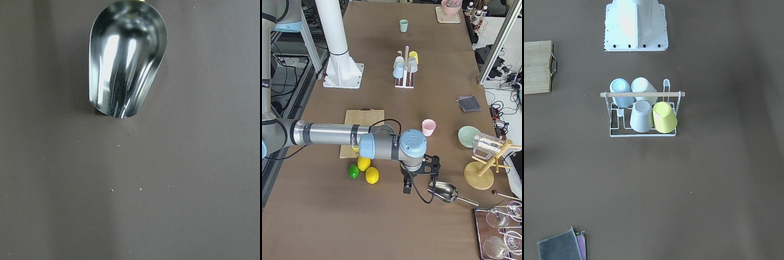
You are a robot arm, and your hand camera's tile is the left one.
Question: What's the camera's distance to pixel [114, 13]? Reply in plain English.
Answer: Pixel [114, 13] appears at a camera distance of 31.0 centimeters.

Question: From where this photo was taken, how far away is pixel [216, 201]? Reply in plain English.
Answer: Seen from the camera, pixel [216, 201] lies at a depth of 33.9 centimeters.

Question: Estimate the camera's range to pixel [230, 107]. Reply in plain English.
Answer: In camera coordinates, pixel [230, 107] has a depth of 33.9 centimeters.

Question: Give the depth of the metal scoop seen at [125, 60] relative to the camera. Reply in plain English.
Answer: Measured from the camera, the metal scoop seen at [125, 60] is 32.2 centimeters away.

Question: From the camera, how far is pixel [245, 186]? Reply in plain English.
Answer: Measured from the camera, pixel [245, 186] is 33.7 centimeters away.

